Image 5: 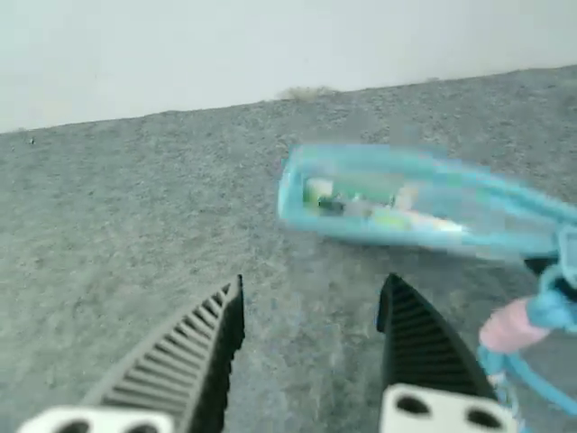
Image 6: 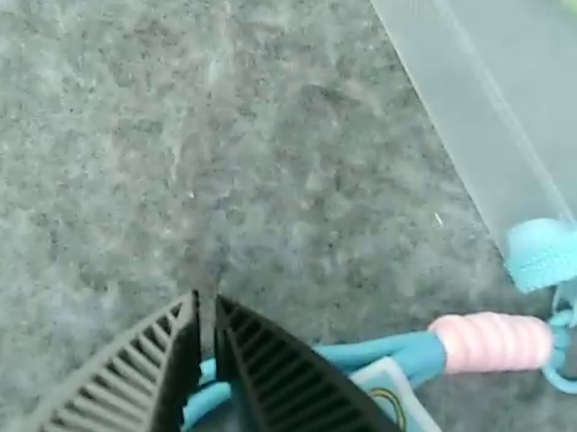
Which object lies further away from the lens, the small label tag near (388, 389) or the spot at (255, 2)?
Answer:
spot at (255, 2)
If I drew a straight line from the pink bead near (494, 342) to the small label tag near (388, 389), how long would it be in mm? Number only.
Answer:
37
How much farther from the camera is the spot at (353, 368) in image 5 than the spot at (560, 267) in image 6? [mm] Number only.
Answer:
99
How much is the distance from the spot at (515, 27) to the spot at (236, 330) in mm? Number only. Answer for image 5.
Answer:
475
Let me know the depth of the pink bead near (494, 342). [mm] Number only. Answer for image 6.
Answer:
143
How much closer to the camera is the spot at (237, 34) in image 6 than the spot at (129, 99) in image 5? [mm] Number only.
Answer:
283
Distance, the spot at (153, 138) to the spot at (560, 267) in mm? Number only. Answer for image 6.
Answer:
116
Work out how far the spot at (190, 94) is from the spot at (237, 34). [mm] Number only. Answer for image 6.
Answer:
25
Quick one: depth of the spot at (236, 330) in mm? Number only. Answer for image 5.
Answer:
118
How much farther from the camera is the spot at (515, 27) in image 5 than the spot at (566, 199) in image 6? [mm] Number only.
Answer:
273
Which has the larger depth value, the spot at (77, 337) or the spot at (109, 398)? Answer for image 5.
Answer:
spot at (77, 337)
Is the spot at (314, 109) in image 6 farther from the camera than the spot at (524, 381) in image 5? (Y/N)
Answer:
N
